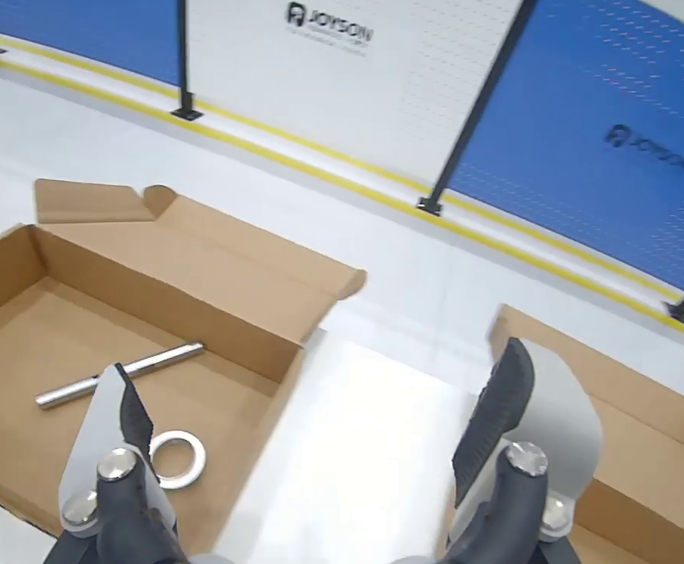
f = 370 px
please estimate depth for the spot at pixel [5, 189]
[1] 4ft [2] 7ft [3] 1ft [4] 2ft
[1] 4ft

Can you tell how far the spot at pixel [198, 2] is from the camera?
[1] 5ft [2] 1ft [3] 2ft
[1] 5ft

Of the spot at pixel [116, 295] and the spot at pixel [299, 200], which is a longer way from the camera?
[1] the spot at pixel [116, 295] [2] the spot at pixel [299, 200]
[2] the spot at pixel [299, 200]

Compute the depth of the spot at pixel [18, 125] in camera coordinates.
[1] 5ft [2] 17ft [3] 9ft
[1] 5ft

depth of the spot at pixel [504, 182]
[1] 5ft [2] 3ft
[1] 5ft

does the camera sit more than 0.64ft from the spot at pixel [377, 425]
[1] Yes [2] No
[1] Yes

